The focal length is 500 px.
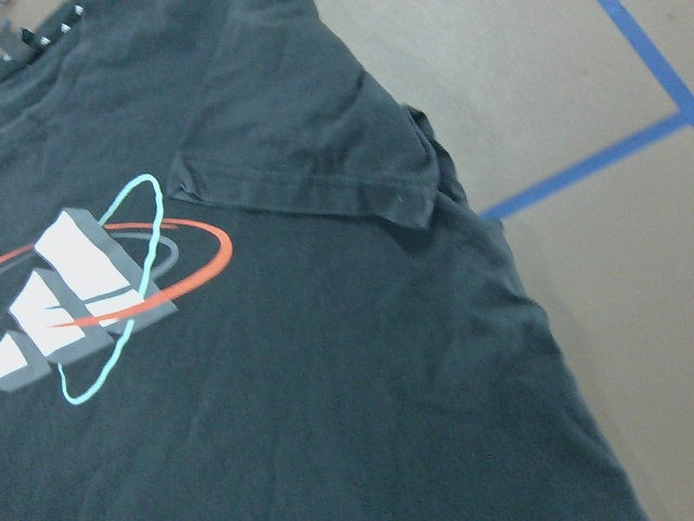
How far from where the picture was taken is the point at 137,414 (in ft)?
1.07

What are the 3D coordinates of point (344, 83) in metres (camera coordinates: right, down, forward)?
(-0.002, -0.103, 0.294)

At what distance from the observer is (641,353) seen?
0.26 metres

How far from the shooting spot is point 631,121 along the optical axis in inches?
10.98

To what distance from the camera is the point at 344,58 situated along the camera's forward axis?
0.30m

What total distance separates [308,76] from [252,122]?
5.0 cm

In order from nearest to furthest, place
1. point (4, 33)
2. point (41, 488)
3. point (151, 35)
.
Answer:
point (41, 488) < point (151, 35) < point (4, 33)

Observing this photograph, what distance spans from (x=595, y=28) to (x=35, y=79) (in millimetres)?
413

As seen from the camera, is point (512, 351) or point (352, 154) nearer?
point (512, 351)

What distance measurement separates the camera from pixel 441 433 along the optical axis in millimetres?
273

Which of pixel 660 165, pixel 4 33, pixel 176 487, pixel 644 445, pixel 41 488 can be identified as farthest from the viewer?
pixel 4 33

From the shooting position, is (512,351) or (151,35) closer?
(512,351)

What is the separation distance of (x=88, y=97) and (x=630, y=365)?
41.1 centimetres

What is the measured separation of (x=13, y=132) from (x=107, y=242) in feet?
0.44

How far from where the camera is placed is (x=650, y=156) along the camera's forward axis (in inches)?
10.74

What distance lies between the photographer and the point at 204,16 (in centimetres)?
37.1

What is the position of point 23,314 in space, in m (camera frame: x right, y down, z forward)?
(-0.240, 0.041, 0.369)

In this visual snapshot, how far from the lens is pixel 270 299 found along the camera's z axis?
317 mm

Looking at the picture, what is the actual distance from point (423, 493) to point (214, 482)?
0.13 metres

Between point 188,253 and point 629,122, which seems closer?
point 629,122

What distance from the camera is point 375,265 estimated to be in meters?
0.30

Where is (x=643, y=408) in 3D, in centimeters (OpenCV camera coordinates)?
(14.9, 7.6, 25.3)

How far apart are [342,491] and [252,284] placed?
13.4cm
